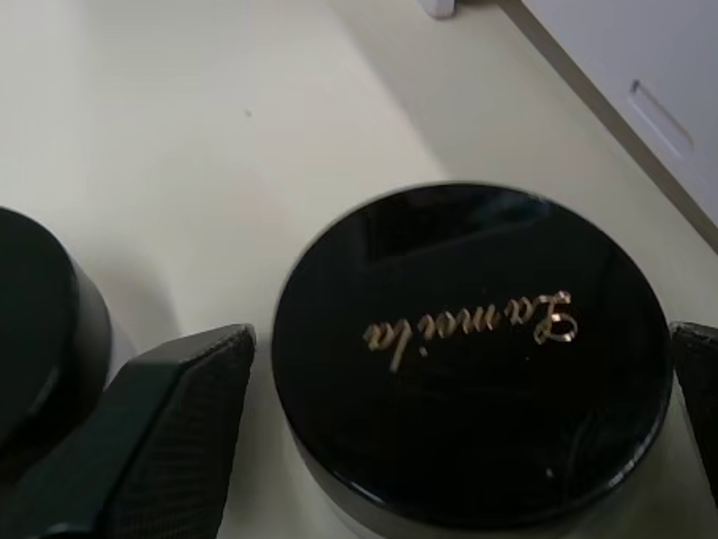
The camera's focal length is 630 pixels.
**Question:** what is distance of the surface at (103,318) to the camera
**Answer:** 9.3 cm.

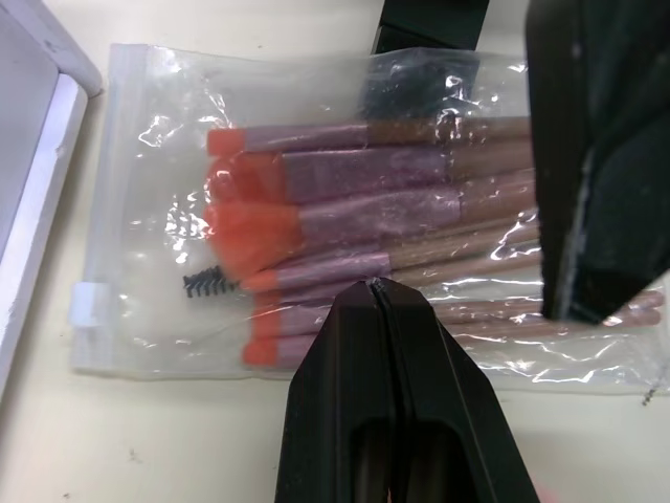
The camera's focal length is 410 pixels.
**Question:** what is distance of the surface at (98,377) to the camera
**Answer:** 10.9 cm.

